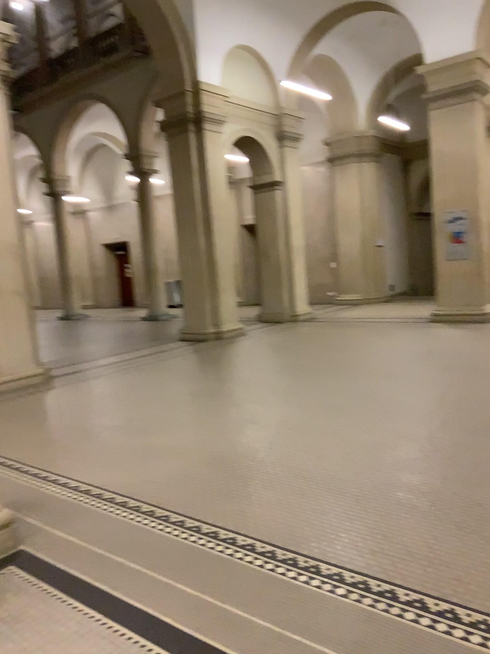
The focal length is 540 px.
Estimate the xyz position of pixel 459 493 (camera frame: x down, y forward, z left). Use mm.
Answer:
(1001, 3139, -1247)

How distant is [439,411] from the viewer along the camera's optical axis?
15.2ft

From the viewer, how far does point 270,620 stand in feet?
7.11

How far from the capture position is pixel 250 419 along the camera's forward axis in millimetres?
4891

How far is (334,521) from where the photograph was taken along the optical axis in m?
2.92

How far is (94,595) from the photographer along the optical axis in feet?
7.95

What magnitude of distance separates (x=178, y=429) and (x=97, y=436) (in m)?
0.70

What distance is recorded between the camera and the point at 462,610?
6.98ft

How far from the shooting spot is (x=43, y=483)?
3.81 m

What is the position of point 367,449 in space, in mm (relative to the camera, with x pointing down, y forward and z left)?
(941, 3938, -897)

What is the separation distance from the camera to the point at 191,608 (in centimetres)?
228

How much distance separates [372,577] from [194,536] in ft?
3.18

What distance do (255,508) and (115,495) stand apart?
953mm

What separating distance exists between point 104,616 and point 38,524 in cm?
110

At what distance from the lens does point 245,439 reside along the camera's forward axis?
4.38 m

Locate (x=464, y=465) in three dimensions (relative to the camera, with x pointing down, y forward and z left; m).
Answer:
(0.94, 3.52, -1.43)
